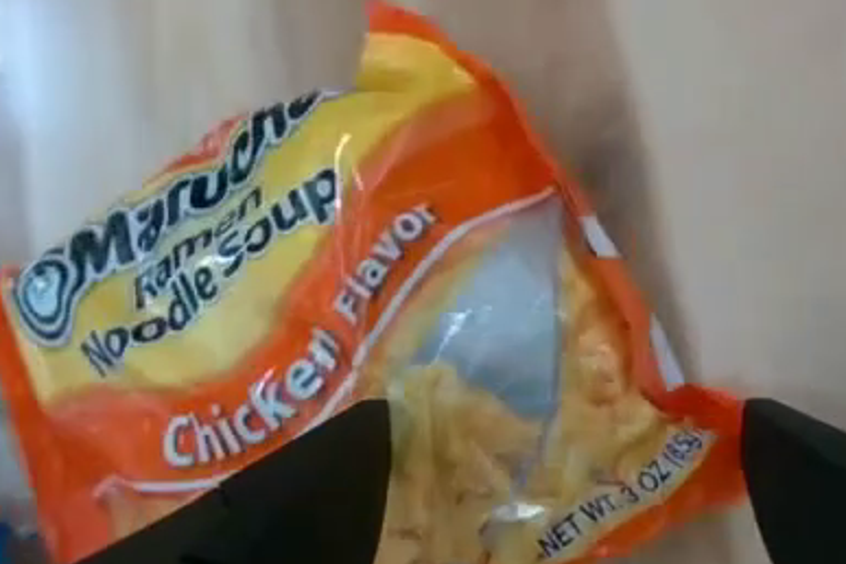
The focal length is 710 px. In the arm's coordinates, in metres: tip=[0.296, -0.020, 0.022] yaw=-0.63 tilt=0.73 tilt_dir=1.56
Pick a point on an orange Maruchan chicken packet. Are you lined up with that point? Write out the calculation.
Orange Maruchan chicken packet: pixel (342, 326)
Spot straight below the gripper: (576, 434)
Error right in the picture ≈ -0.037 m
Error up in the picture ≈ 0.019 m
Picture right, in the arm's axes = (cos(yaw), sin(yaw)) = (cos(-0.63), sin(-0.63)) = (0.808, -0.589)
Picture up, in the arm's axes = (-sin(yaw), cos(yaw)) = (0.589, 0.808)
Move = error right * picture right + error up * picture up = -0.037 * (0.808, -0.589) + 0.019 * (0.589, 0.808) = (-0.019, 0.037) m
Goal = tip + move = (0.296, -0.020) + (-0.019, 0.037) = (0.277, 0.017) m
Length of the move = sqrt((-0.019)^2 + 0.037^2) = 0.042 m
Lined up (within 0.02 m)? 0.042 >= 0.02, so no
